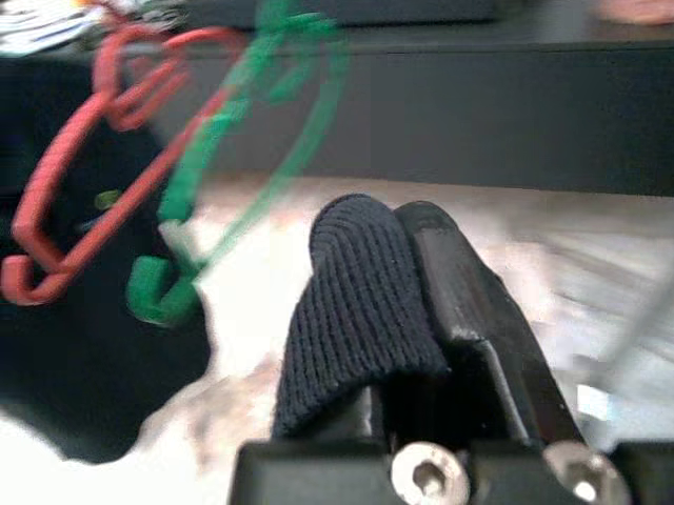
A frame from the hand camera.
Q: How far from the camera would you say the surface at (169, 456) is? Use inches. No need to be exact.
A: 33 inches
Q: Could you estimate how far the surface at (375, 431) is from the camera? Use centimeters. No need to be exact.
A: 7 centimeters
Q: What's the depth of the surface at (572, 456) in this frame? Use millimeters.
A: 61 millimeters
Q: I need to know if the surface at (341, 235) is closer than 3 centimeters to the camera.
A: No
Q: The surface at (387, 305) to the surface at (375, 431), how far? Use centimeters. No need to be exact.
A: 2 centimeters
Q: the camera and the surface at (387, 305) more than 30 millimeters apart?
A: Yes
